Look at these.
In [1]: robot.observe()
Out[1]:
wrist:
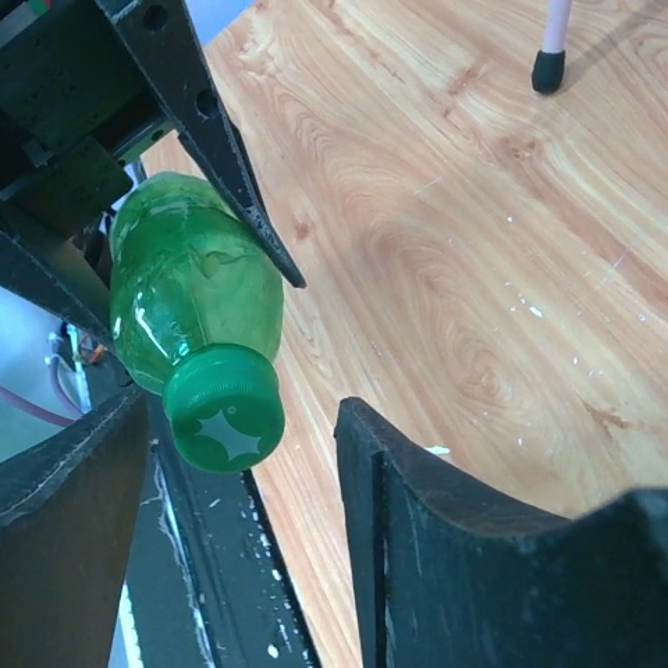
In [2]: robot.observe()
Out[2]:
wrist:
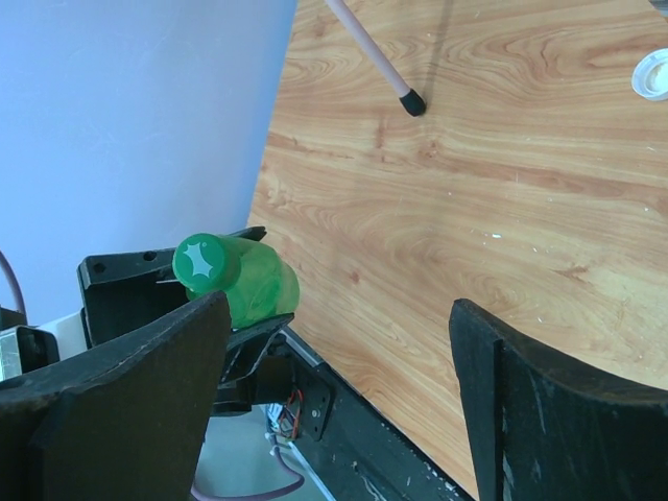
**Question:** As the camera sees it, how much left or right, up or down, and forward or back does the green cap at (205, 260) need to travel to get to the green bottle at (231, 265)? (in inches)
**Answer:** Right 0.5 inches; down 0.1 inches; forward 0.2 inches

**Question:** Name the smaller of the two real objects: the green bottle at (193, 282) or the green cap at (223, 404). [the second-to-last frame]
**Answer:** The green cap

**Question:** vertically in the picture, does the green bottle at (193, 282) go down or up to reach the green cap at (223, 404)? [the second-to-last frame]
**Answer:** Down

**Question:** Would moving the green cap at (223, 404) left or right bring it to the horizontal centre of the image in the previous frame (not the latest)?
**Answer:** Right

